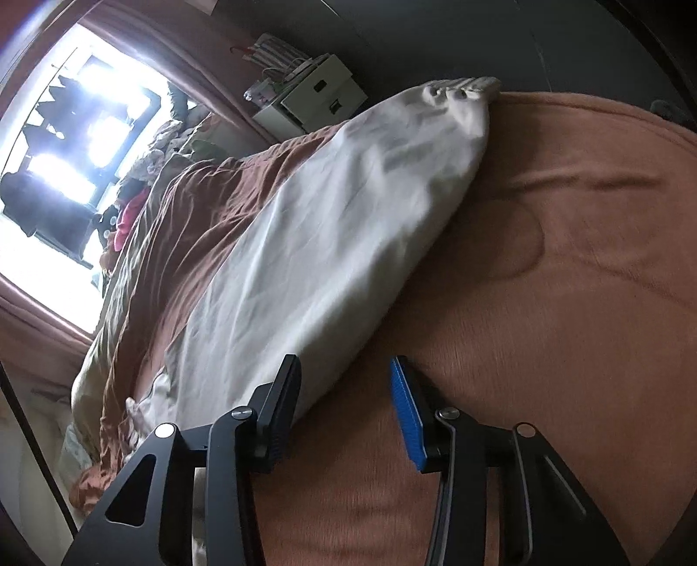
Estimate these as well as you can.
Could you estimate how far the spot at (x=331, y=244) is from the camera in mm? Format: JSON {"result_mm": 129}
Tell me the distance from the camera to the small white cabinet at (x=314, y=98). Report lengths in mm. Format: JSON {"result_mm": 956}
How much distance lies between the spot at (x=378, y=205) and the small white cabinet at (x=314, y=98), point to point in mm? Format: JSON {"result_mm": 1174}
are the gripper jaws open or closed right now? They're open, with a clear gap between the two fingers.
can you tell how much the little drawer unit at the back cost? No, the photo doesn't show what it cost.
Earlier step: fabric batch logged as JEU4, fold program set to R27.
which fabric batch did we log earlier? The fabric batch was logged as JEU4.
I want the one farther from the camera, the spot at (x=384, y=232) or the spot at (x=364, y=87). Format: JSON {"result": "spot at (x=364, y=87)"}
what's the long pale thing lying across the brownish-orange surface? It's a long piece of pale grey or off-white fabric, possibly a garment.
